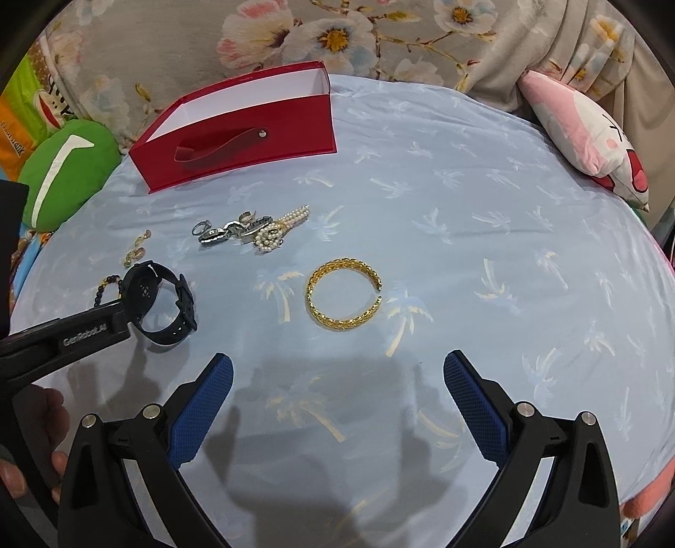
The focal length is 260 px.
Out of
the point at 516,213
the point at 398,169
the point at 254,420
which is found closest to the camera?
the point at 254,420

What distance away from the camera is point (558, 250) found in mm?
217

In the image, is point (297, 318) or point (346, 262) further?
point (346, 262)

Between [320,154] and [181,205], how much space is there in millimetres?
209

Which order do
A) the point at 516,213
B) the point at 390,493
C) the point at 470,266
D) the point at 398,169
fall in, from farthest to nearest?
1. the point at 398,169
2. the point at 516,213
3. the point at 470,266
4. the point at 390,493

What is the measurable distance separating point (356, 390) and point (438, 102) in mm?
577

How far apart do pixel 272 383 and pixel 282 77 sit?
0.553m

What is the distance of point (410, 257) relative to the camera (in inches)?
8.59

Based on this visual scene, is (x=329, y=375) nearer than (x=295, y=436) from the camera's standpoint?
No

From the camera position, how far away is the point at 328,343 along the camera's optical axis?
17.6cm

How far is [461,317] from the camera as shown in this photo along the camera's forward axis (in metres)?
0.181

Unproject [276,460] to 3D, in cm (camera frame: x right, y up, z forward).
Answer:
(-3.8, -10.7, 12.9)

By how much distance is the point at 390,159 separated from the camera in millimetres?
328

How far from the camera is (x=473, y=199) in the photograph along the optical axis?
27.0 cm

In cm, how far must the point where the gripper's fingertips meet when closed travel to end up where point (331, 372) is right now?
4.1

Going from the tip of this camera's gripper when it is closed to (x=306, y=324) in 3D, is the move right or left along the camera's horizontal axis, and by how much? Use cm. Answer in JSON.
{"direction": "left", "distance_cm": 2.4}

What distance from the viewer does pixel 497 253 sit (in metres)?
0.217

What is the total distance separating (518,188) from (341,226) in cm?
26.6

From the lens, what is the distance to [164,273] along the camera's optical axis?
195 millimetres

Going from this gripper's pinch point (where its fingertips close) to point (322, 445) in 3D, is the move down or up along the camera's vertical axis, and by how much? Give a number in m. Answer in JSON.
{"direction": "down", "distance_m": 0.061}

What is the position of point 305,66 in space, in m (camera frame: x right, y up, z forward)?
(-0.068, 0.438, 0.392)

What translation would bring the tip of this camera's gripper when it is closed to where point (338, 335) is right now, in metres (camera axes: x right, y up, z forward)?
(-0.002, 0.000, 0.050)

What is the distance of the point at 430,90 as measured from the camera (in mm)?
450

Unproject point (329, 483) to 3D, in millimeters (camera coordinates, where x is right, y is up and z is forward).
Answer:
(-6, -117, 120)

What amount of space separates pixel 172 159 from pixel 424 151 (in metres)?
0.384

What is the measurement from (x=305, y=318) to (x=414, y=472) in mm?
130

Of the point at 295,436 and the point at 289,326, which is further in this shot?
the point at 289,326
